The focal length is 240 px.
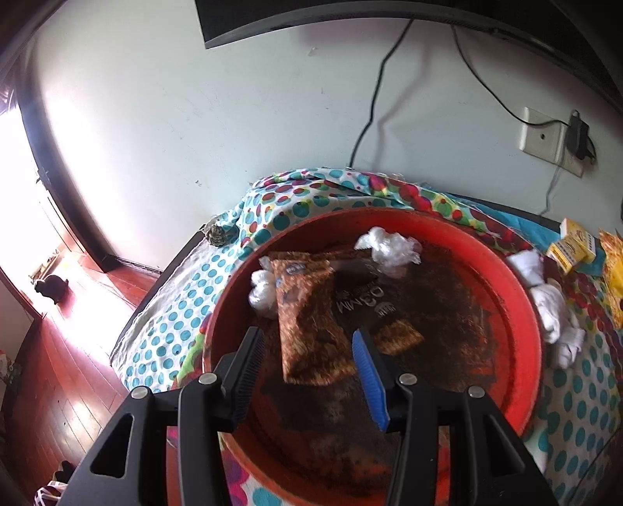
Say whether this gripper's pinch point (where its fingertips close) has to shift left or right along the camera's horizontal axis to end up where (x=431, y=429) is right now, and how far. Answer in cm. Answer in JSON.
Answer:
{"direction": "right", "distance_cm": 3.5}

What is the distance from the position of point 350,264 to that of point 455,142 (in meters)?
0.309

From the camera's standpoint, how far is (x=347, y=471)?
0.442 ft

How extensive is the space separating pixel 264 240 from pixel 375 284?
0.579 feet

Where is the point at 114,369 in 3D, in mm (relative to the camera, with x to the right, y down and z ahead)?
(-433, 226, 370)

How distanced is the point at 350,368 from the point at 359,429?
5.7 cm

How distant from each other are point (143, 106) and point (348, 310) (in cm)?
71.8

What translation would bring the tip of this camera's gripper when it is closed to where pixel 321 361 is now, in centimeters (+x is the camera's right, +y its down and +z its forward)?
(1.1, 3.4, 3.9)

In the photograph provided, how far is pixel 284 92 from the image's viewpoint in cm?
34.5

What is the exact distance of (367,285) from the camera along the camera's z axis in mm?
220

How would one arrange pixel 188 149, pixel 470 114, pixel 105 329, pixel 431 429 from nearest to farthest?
pixel 431 429
pixel 470 114
pixel 188 149
pixel 105 329

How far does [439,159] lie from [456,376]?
35.0cm

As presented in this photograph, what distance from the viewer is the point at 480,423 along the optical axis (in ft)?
0.153

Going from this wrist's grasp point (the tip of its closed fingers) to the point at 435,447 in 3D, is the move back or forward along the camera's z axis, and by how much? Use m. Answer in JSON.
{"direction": "back", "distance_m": 0.088}

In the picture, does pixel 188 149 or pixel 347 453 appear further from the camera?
pixel 188 149

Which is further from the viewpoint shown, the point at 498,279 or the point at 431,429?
the point at 498,279

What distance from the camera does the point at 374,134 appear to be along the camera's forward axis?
35.7 centimetres

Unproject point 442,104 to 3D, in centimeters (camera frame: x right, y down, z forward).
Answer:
(21.7, -26.4, 26.9)

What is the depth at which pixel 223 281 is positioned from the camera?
1.644ft

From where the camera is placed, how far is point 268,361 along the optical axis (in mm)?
212

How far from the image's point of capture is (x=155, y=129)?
476 millimetres

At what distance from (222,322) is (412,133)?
398mm

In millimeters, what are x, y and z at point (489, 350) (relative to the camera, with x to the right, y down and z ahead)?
(181, 82, 178)

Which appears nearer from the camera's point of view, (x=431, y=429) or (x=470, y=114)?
(x=431, y=429)

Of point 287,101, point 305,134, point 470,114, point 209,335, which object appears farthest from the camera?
point 305,134

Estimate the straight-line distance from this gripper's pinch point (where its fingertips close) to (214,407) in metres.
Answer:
0.073

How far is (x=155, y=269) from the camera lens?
1154 mm
